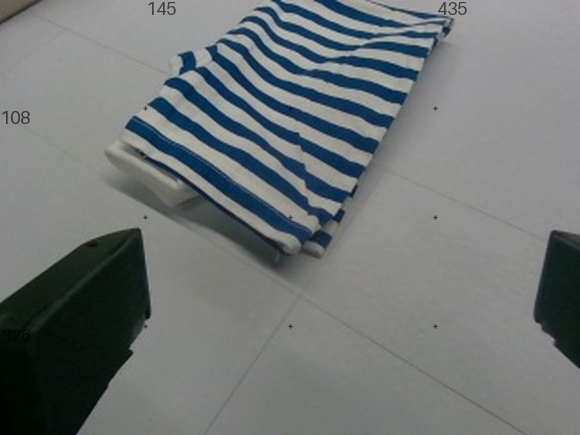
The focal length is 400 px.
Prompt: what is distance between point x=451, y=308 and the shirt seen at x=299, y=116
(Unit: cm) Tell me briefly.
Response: About 14.0 cm apart.

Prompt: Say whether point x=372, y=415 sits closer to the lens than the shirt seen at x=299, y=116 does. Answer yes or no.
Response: yes

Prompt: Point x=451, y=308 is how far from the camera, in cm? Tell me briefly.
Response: Around 18.6 cm.

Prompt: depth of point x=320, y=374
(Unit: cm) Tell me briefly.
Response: 17.7 cm, roughly.

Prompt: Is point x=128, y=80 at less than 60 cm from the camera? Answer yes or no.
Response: yes

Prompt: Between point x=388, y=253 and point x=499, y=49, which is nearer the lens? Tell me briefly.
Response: point x=388, y=253

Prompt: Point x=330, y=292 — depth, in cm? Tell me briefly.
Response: I'd estimate 19.6 cm.

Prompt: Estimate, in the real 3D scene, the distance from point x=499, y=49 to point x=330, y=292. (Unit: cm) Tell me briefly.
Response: Somewhere around 22.2 cm.

